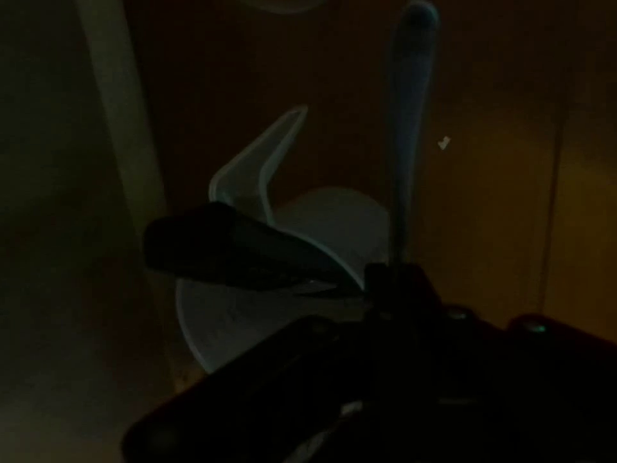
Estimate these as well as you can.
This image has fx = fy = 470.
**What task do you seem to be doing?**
Possibly handling a utensil near a jug

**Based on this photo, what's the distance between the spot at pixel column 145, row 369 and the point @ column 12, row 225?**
Roughly 168 mm in a straight line.

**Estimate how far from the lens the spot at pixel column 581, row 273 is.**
Depth: 304 mm.

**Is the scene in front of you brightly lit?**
No, the scene is very dark.

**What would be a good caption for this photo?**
A dimly lit view of a black gripper by a pale plastic jug and a long, slim utensil-like object on a wooden surface.

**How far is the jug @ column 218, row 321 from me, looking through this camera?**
The jug @ column 218, row 321 sits about 302 mm away.

